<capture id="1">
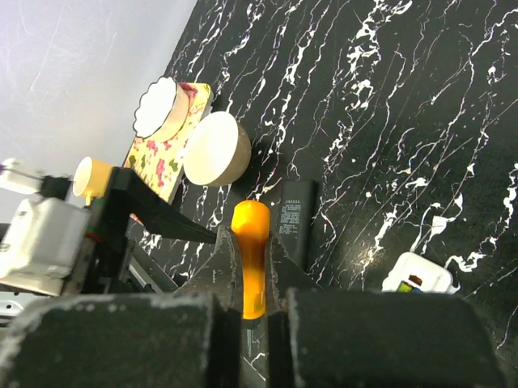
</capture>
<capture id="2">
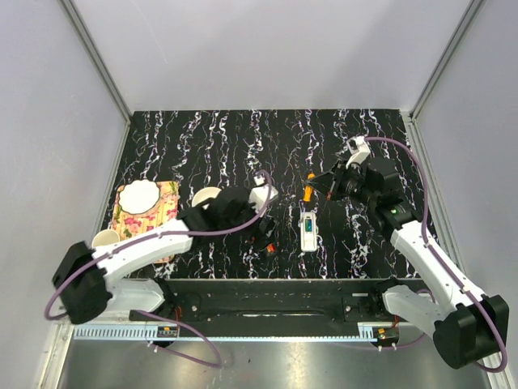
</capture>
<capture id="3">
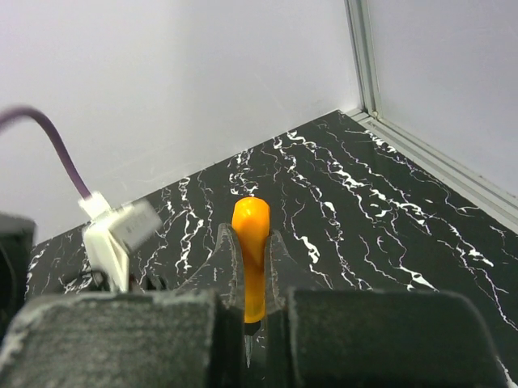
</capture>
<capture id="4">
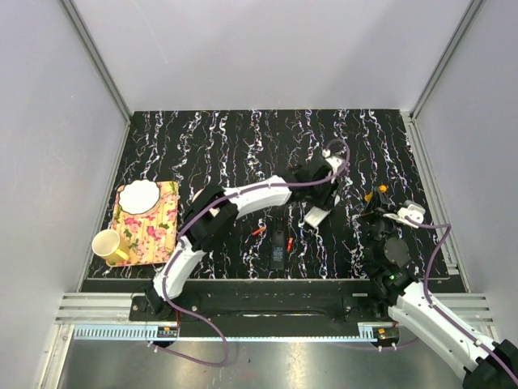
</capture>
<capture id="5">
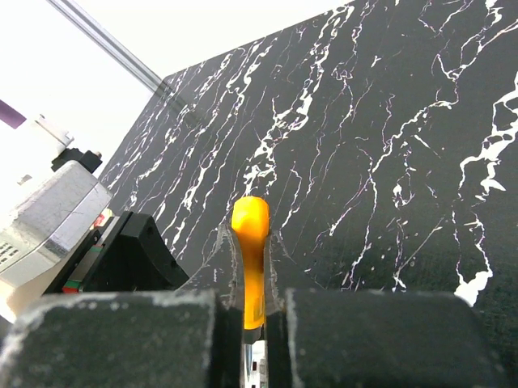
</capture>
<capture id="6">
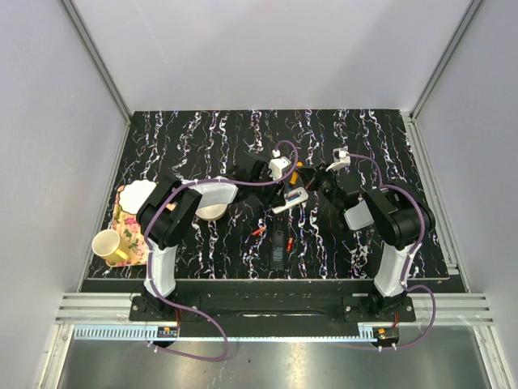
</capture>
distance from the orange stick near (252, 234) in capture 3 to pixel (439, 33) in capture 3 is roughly 450 millimetres
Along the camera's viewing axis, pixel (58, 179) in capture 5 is 120 millimetres out.
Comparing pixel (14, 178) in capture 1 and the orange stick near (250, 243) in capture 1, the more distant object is pixel (14, 178) in capture 1.
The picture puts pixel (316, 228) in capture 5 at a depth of 260 millimetres.
